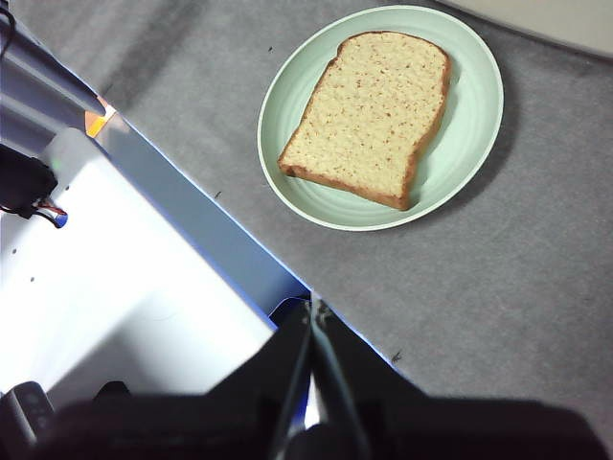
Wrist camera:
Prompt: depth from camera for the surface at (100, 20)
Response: 55.6 cm.

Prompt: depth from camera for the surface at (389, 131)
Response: 34.3 cm.

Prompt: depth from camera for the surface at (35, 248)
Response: 47.4 cm.

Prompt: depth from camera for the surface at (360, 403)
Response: 7.4 cm.

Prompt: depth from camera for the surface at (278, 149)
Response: 39.0 cm.

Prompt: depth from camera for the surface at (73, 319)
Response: 42.7 cm.

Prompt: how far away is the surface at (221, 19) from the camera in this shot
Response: 47.9 cm.

